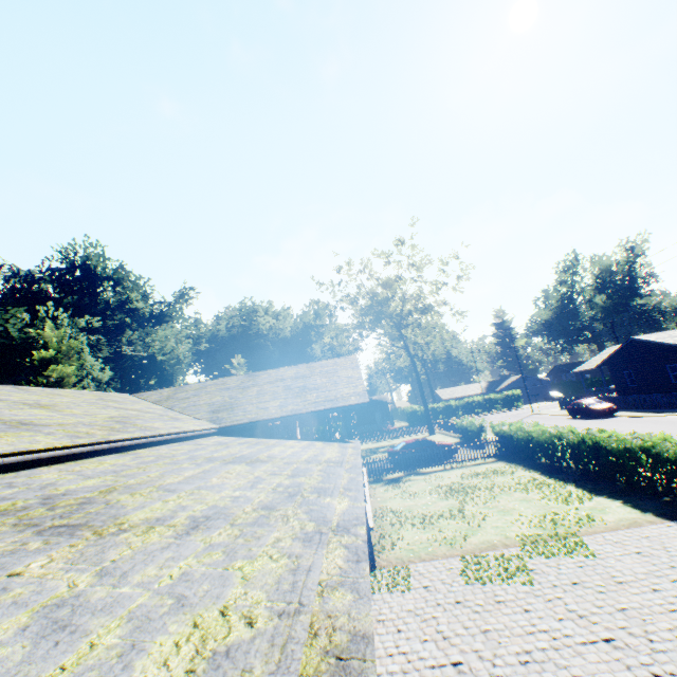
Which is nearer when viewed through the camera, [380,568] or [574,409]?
[380,568]

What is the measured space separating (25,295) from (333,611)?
4923 cm

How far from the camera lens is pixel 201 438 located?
8602 millimetres

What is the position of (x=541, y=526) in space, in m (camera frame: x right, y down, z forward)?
(6.10, 5.65, 10.19)

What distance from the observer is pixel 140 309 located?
42.6m

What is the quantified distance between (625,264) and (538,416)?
56177 mm

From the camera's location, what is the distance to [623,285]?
3029 inches

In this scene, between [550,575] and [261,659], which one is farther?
[550,575]

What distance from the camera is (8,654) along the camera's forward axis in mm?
1125

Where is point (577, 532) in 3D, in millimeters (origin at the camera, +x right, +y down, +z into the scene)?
(6645, 5407, 9430)

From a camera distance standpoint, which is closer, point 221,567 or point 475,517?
point 221,567

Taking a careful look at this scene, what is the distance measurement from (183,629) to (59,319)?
45.6 m

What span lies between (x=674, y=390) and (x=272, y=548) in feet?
137

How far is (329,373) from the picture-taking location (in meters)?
13.1

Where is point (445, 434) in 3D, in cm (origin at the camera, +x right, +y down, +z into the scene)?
(1217, 1085, 3838)

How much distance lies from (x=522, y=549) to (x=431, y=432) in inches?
1273

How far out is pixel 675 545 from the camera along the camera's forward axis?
796 centimetres

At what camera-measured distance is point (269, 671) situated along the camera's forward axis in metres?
1.09

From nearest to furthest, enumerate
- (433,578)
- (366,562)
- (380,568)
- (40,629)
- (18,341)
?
(40,629) < (366,562) < (433,578) < (380,568) < (18,341)

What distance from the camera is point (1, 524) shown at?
2.29m

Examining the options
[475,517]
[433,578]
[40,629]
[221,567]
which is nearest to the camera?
[40,629]

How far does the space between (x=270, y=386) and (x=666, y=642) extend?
11.2 m

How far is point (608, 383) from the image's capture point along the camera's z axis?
58625 millimetres
